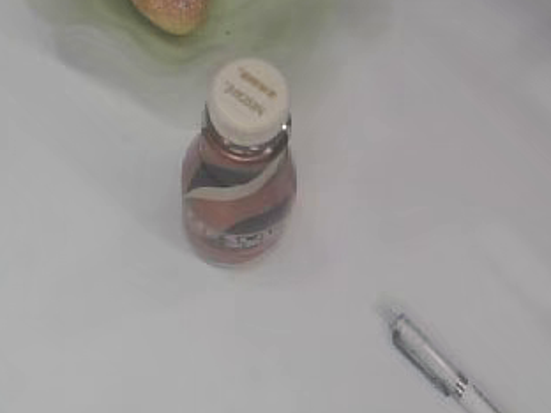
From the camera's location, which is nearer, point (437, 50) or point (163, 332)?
point (163, 332)

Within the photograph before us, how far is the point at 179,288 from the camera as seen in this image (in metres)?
0.477

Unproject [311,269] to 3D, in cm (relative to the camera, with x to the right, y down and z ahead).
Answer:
(2.0, 3.5, 48.7)

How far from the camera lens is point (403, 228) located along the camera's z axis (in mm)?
500

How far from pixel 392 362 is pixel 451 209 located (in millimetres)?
97

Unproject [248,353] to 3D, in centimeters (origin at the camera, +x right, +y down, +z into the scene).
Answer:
(-1.5, 8.0, 46.9)

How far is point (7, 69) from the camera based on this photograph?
511mm

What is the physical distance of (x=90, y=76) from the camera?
20.22 inches

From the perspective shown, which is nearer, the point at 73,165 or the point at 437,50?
the point at 73,165

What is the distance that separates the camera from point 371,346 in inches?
18.71

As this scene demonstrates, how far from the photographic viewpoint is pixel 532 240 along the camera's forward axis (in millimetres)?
504

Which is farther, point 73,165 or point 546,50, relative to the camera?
point 546,50

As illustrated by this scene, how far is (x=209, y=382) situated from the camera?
18.18 inches

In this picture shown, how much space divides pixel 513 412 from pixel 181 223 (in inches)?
8.22

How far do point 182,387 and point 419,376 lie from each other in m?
0.129

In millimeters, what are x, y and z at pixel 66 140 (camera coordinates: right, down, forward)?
(-121, -38, 500)

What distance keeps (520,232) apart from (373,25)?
15.3 centimetres

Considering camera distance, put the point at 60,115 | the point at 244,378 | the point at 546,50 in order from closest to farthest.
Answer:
the point at 244,378, the point at 60,115, the point at 546,50

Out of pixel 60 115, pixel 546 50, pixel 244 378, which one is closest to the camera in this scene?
pixel 244 378

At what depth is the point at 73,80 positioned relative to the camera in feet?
1.681

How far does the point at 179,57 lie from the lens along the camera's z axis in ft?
1.677

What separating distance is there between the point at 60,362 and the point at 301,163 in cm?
17.7

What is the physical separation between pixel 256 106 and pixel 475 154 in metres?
0.220
